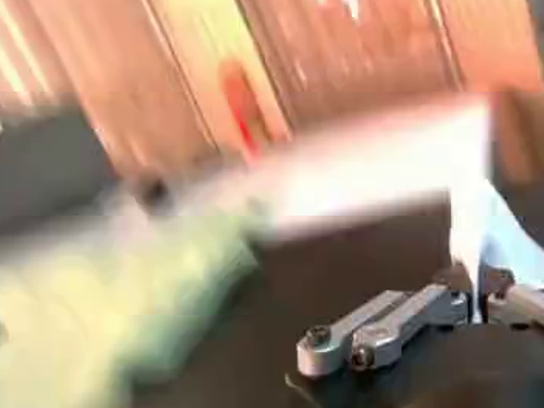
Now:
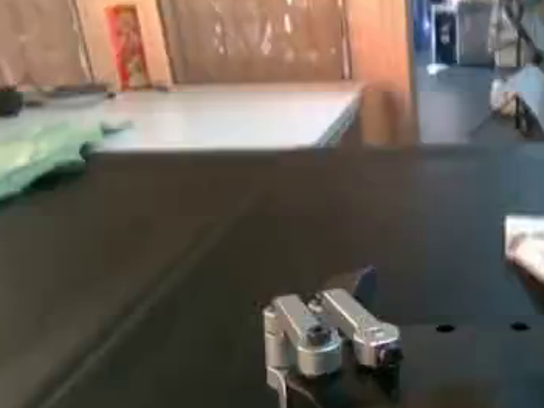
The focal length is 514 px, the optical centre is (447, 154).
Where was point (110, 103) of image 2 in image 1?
[245, 172]
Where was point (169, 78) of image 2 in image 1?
[285, 124]
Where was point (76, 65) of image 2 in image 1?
[196, 132]
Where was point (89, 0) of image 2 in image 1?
[193, 65]
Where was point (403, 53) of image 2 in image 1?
[529, 47]
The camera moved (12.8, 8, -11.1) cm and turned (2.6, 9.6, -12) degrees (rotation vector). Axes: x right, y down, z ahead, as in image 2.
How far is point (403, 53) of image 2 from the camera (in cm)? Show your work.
Same point in image 1: (529, 47)
Lens distortion: small
Without the rotation = (529, 47) rotated by (-2.6, -9.6, 12) degrees = (460, 82)
Parallax in x = 460 - 403 = 57 px
Pixels from centre = 460 - 447 = 13 px
Depth = (focal length · move right - pixels from centre · move ahead) / parallax = (514 · 12.8 - 13 · (-11.1)) / 57 = (6579.2 - (-144.3)) / 57 = 6723.5 / 57 = 118.0 cm
